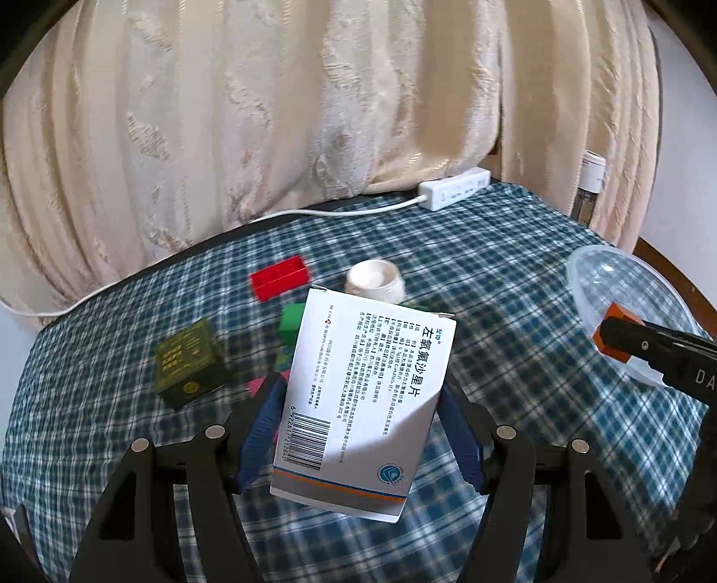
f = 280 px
Of the surface at (x=377, y=322) and the surface at (x=453, y=199), which has the smaller depth?
surface at (x=377, y=322)
Say the depth of the surface at (x=334, y=134). (Unit: cm)
33.9
Find the real distance, not the image one, between the surface at (x=377, y=438) and the surface at (x=437, y=500). (Unit: cm)
9.1
Is the surface at (x=377, y=438) or the surface at (x=223, y=216) the nearer one?
surface at (x=377, y=438)
